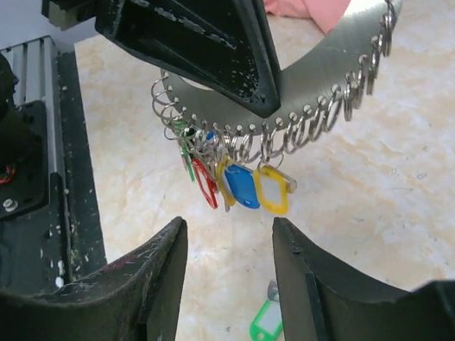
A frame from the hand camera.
Q: If this photo were flipped upside down, would the green-tagged key at column 267, row 326 appear above the yellow-tagged key at column 272, row 184?
A: yes
Q: Suppose you tipped the photo onto its side so its top edge faced right. Which of the yellow-tagged key at column 272, row 184 or the green-tagged key at column 267, row 326 would sit nearer the left edge?
A: the green-tagged key
